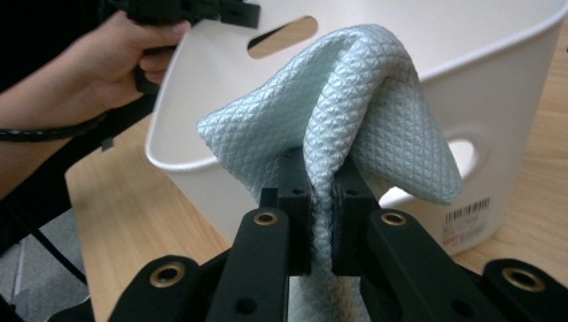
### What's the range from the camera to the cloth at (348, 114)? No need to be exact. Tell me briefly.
It's about 9 centimeters away.

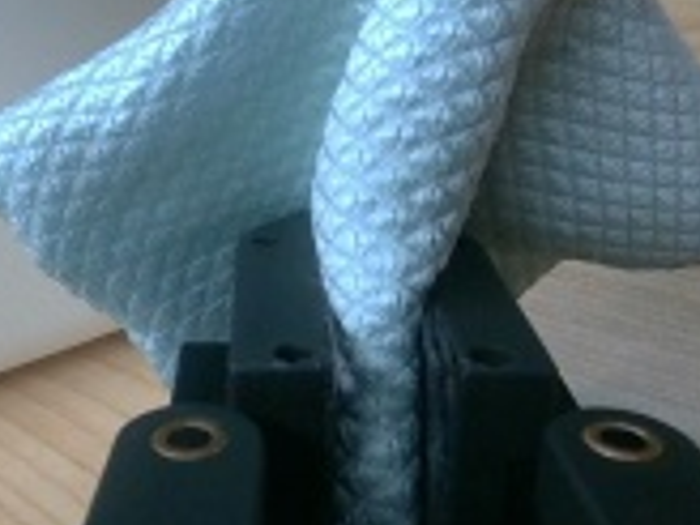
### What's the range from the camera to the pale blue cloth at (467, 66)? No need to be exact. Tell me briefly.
It's about 9 centimeters away.

